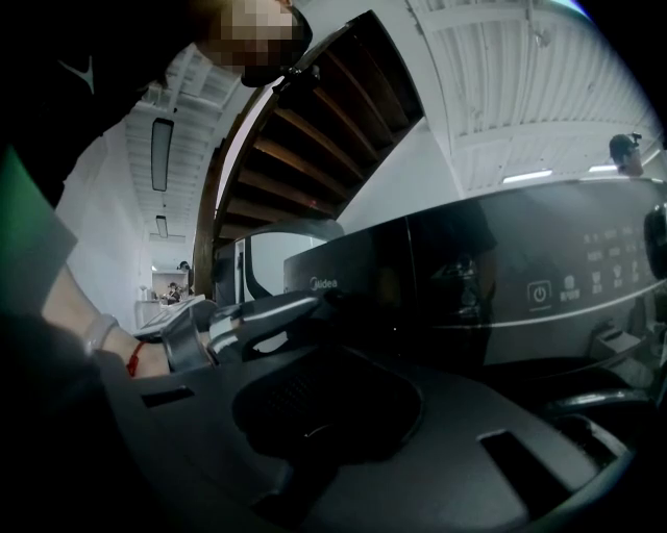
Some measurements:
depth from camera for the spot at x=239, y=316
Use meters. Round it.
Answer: 0.12
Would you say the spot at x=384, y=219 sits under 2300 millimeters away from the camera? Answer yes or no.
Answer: yes
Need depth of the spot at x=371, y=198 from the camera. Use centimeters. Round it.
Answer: 168
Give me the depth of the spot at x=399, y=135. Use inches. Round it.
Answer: 55
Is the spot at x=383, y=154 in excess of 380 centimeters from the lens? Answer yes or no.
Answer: no
